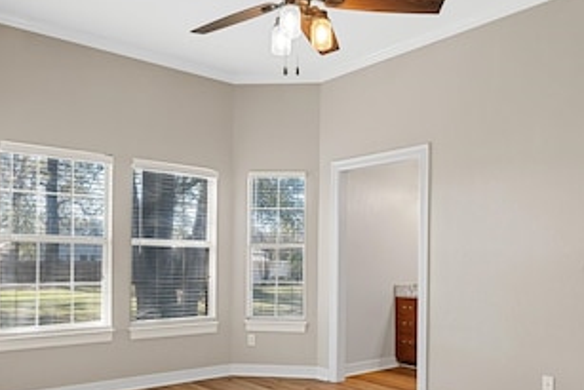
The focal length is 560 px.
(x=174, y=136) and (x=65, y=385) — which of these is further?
(x=174, y=136)

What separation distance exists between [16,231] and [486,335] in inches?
152

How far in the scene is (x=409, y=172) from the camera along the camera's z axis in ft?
22.2

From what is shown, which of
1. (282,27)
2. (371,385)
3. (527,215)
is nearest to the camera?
(282,27)

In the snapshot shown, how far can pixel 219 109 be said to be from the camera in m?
5.93

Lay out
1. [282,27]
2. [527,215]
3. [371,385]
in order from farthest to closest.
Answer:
[371,385] → [527,215] → [282,27]

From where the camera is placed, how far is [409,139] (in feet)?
16.6

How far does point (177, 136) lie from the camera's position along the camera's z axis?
558 cm

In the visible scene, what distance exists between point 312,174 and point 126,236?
2.00 metres

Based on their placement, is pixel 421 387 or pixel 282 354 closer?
pixel 421 387

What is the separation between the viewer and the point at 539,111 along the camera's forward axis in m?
4.21

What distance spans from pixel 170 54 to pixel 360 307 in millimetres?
3233

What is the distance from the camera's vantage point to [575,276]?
3.87 meters

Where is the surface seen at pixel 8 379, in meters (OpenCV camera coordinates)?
(-2.31, 1.51, 4.35)

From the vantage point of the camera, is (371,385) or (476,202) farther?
(371,385)

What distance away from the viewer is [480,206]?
4501 millimetres

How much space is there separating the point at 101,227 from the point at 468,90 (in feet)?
11.0

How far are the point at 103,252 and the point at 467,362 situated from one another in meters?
3.27

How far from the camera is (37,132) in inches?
184

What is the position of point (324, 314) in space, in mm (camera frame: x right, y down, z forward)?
(327, 1244, 5656)

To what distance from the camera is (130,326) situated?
5.07 metres

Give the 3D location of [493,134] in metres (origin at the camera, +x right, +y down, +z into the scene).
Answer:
(1.55, -0.45, 4.47)

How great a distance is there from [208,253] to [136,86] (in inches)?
69.9
